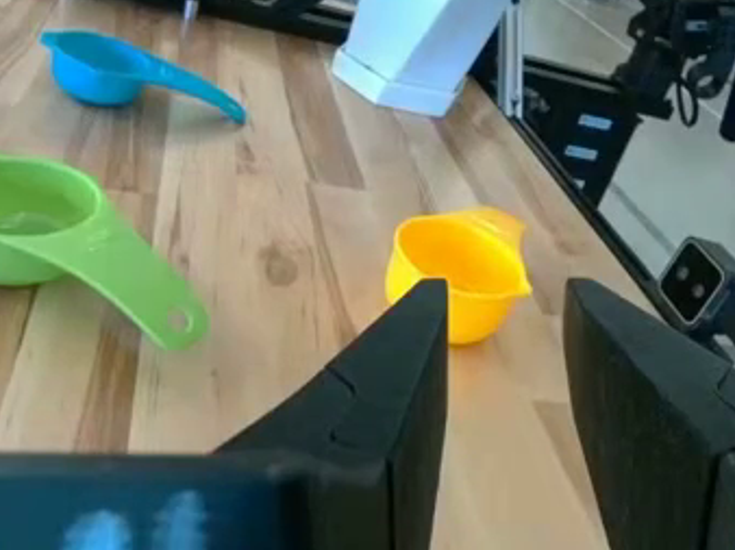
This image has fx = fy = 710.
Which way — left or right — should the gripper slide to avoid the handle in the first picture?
Right
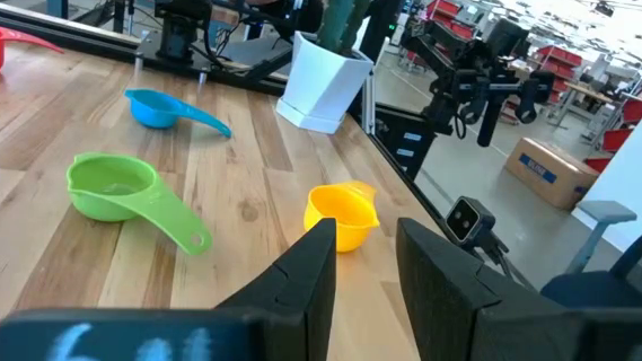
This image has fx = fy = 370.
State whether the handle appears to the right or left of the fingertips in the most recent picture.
Left
